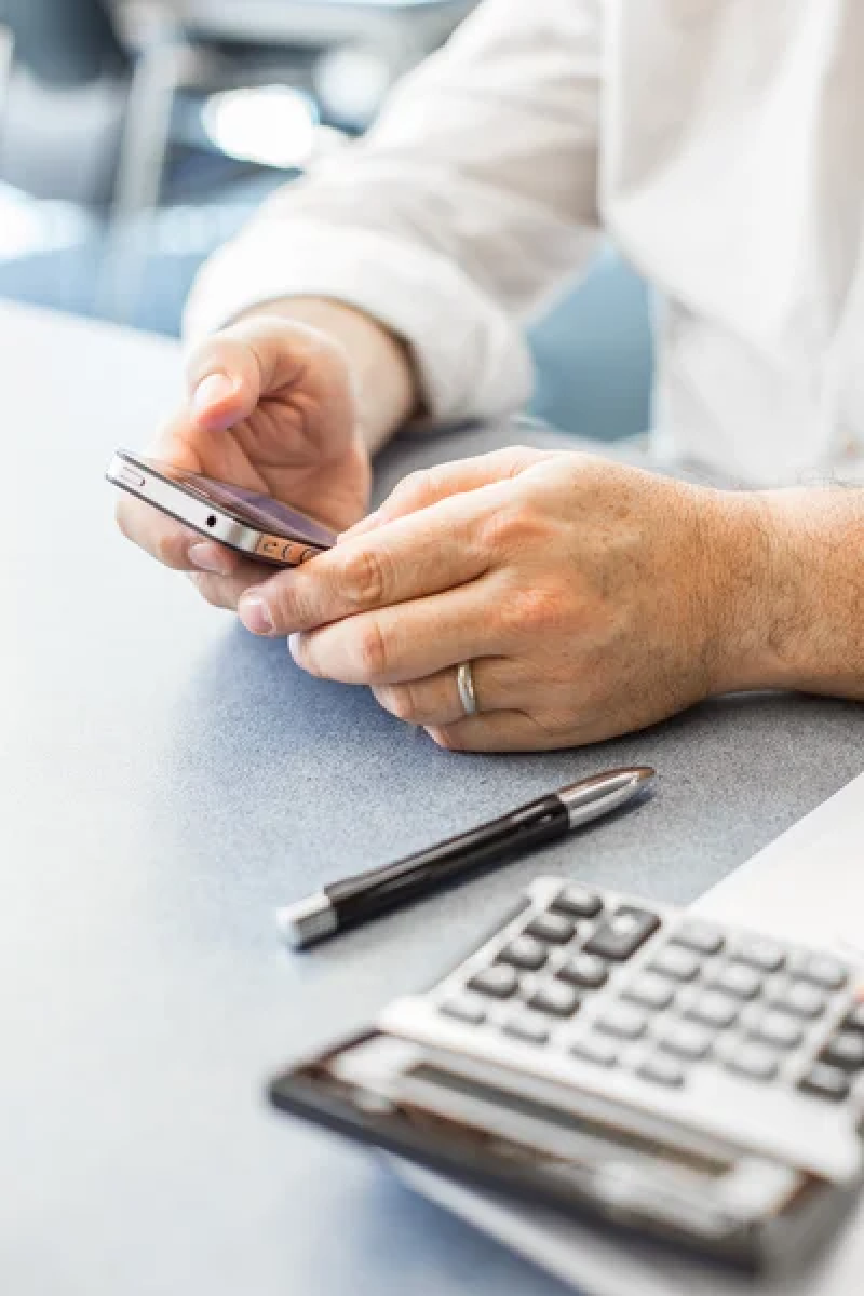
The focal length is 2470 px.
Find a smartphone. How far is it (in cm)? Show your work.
Position in the image: (223, 510)
Edges: (109, 465), (331, 547)
Apparent size = sqrt((331 - 109)^2 + (547 - 465)^2) = 237 px
Physical size: about 7.6 cm
Depth = focal length * physical size / apparent size = 2470 * 7.6 / 237 = 79.2 cm
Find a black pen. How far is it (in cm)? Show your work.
Position in the image: (459, 856)
Edges: (281, 929), (653, 774)
Apparent size = sqrt((653 - 281)^2 + (929 - 774)^2) = 403 px
Physical size: about 11.8 cm
Depth = focal length * physical size / apparent size = 2470 * 11.8 / 403 = 72.3 cm
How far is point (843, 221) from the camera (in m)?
1.104
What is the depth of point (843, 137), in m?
1.095
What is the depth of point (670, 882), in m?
0.730
